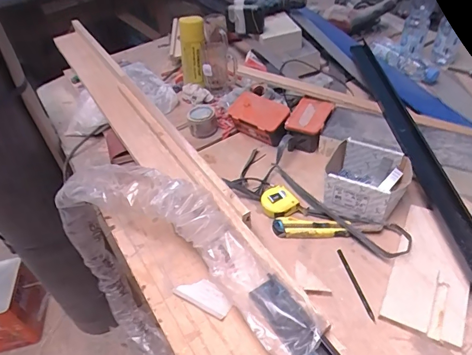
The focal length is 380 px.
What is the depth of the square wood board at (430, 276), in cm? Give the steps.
Edge pixels: (429, 210), (397, 323)
True size across the view ≈ 19.8 cm
Apparent size = √((429 − 397)² + (323 − 210)²) = 117 px
Distance from the camera = focal length × true size ÷ apparent size = 380 × 19.8 ÷ 117 = 64.3 cm
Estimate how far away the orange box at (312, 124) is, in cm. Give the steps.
Edge pixels: (312, 98), (290, 151)
True size across the view ≈ 13.5 cm
Apparent size = √((312 − 290)² + (151 − 98)²) = 57 px
Distance from the camera = focal length × true size ÷ apparent size = 380 × 13.5 ÷ 57 = 90.0 cm
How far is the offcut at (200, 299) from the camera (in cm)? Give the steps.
Edge pixels: (177, 286), (227, 314)
True size across the view ≈ 9.9 cm
Apparent size = √((227 − 177)² + (314 − 286)²) = 57 px
Distance from the camera = focal length × true size ÷ apparent size = 380 × 9.9 ÷ 57 = 66.0 cm
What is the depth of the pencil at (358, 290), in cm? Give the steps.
Edge pixels: (338, 249), (375, 322)
True size across the view ≈ 14.0 cm
Apparent size = √((375 − 338)² + (322 − 249)²) = 82 px
Distance from the camera = focal length × true size ÷ apparent size = 380 × 14.0 ÷ 82 = 64.9 cm
